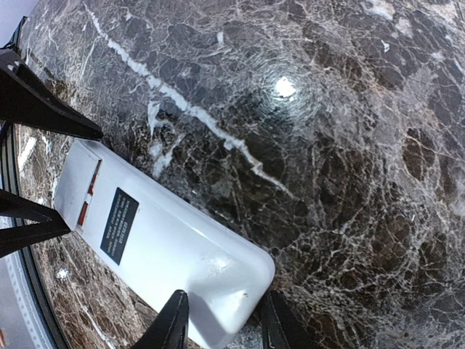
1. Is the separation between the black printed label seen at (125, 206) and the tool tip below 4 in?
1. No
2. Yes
2
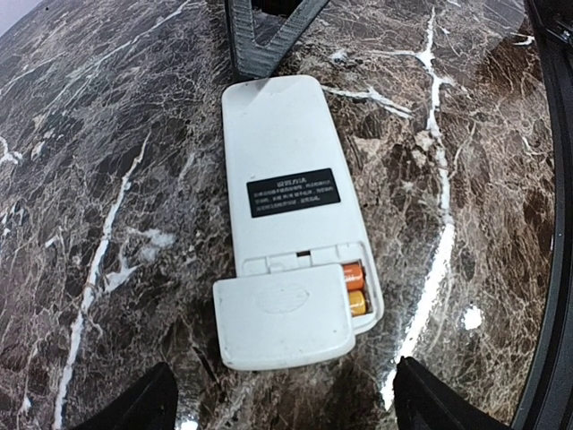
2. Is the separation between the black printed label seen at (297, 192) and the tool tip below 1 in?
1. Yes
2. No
2
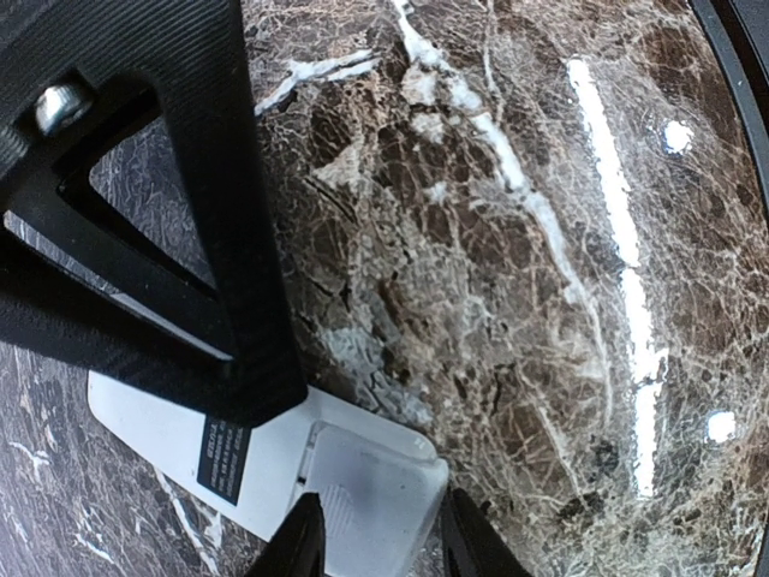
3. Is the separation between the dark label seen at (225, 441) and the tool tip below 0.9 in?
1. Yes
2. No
2
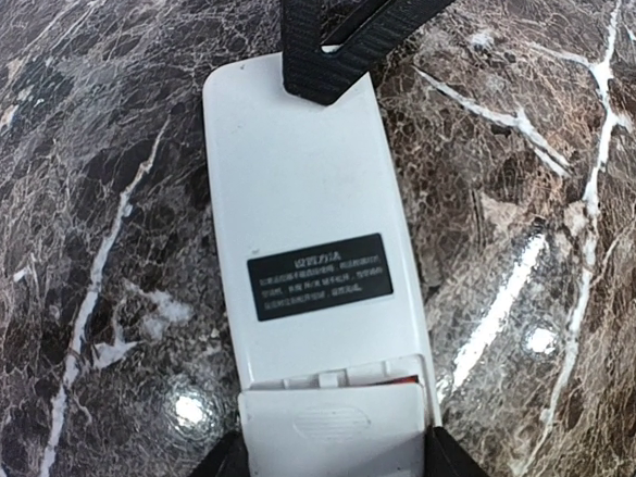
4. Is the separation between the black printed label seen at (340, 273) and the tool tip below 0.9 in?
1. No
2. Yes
1
